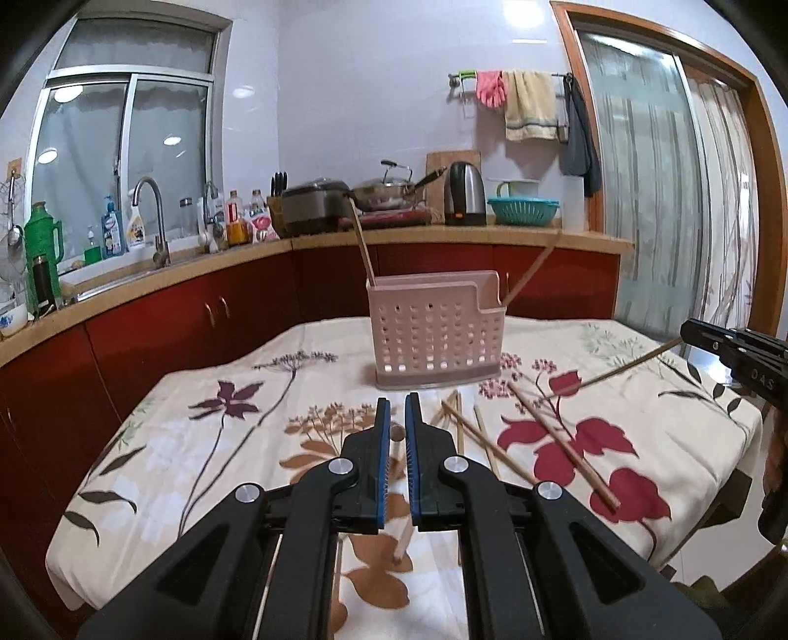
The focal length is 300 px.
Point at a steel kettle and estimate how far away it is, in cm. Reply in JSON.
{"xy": [463, 201], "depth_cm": 90.4}
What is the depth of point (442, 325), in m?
0.39
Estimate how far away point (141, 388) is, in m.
0.55
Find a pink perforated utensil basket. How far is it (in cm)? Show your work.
Location: (436, 325)
Opposite edges: (373, 334), (504, 322)
Apparent size = √((504 - 373)² + (334 - 322)²) = 132 px
Physical size ≈ 17.8 cm
Distance from the camera = focal length · physical size / apparent size = 300 · 17.8 / 132 = 40.5 cm
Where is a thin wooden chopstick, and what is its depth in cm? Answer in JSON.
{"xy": [499, 452], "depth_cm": 28.0}
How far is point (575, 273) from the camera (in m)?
0.72
